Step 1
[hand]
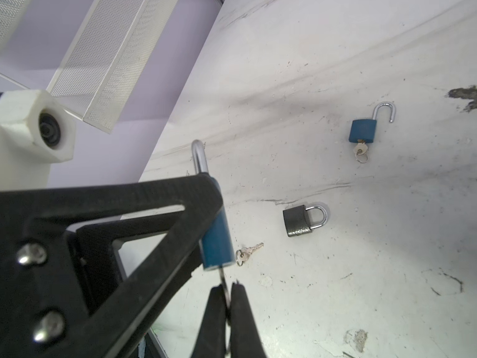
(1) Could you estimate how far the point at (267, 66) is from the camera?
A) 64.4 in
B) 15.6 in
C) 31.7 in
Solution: B
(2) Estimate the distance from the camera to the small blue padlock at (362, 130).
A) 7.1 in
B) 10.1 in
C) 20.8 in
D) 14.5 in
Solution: B
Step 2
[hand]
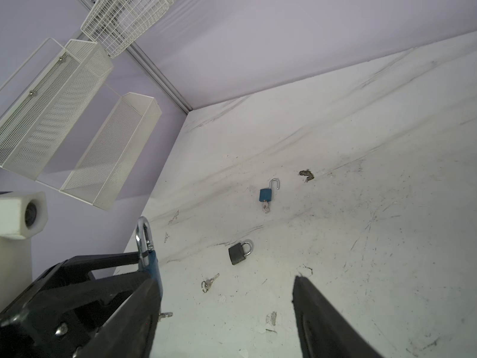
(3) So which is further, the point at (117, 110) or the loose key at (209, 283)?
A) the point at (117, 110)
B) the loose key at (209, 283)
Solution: A
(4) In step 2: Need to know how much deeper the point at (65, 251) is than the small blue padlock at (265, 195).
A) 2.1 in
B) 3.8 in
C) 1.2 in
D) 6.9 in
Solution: B
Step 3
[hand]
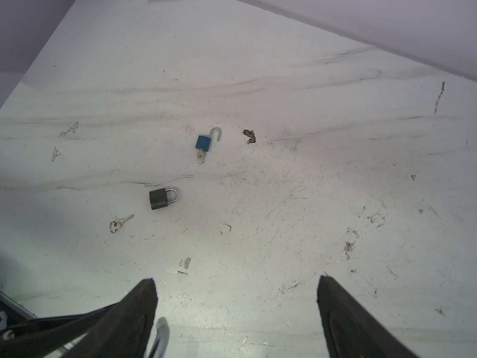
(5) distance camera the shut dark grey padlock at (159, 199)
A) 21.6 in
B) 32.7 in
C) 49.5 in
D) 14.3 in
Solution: D
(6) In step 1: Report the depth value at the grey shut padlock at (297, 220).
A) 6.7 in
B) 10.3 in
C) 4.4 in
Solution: B
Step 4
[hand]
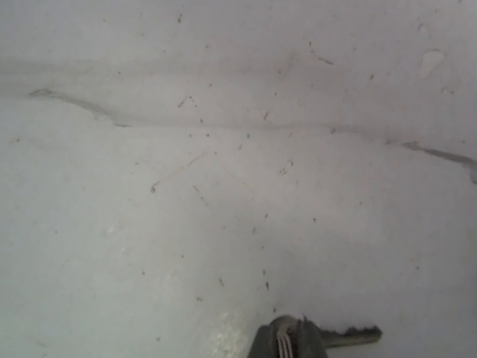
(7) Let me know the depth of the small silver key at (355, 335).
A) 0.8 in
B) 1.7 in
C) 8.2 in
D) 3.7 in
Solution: D
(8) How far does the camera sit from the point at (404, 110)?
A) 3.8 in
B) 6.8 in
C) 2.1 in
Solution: A
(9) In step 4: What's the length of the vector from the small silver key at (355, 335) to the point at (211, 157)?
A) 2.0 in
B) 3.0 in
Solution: B
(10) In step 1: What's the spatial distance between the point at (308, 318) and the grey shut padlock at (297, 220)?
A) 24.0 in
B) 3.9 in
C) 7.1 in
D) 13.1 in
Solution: B
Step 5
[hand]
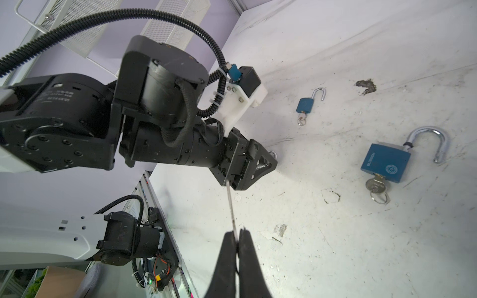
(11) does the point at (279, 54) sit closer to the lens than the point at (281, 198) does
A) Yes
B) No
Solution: B
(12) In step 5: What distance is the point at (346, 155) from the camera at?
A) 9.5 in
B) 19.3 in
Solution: A
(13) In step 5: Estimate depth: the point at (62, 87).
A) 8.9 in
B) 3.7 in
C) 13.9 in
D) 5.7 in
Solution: D
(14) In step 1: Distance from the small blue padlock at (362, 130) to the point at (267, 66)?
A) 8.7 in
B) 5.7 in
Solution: A
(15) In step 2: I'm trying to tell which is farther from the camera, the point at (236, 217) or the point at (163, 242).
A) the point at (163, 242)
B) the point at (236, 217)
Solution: A
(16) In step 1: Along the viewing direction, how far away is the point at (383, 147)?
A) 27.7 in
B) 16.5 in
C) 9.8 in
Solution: C
